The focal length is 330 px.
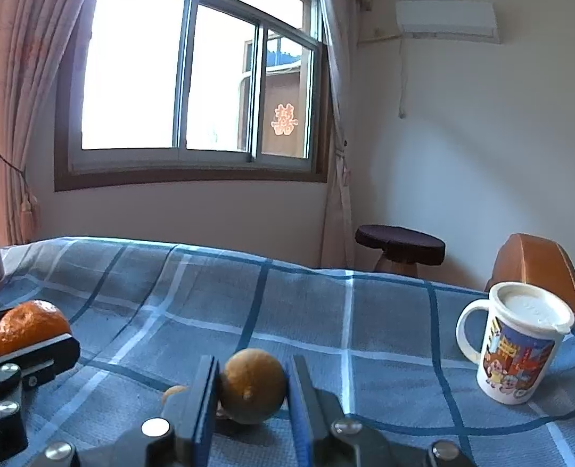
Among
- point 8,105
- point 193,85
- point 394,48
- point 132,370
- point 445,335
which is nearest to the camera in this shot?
point 132,370

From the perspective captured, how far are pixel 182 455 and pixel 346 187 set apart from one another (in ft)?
8.167

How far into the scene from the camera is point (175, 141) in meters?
1.495

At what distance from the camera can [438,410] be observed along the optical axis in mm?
232

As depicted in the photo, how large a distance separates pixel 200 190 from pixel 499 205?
1.991m

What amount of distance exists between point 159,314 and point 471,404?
13.38 inches

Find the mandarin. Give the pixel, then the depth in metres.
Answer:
(29,326), 0.119 metres

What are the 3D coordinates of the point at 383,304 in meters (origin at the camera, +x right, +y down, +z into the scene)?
(0.110, 0.077, 0.354)

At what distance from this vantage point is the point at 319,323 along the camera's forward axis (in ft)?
1.124

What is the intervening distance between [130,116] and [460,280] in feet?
7.781

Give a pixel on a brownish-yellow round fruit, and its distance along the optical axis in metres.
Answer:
[253, 387], 0.099 metres

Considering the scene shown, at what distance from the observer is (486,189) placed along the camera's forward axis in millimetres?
2026

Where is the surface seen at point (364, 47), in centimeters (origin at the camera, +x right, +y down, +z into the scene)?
(68.8, -159.3, 239.1)

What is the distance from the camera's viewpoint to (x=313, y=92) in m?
2.279

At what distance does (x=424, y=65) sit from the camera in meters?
2.141

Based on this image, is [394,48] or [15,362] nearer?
[15,362]

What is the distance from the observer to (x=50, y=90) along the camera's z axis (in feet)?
2.889

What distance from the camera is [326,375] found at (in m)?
0.273

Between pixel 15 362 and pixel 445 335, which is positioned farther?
pixel 445 335

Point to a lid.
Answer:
[530,306]
